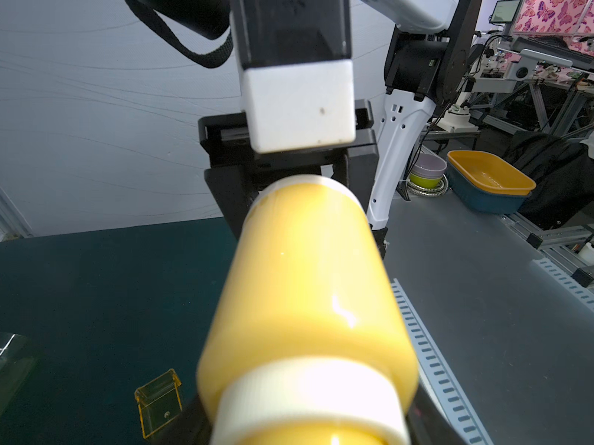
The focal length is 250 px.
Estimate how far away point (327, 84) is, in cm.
6.9
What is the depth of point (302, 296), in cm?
6.2
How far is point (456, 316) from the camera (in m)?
0.456
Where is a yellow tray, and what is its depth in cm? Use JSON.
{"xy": [486, 170], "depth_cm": 82.3}
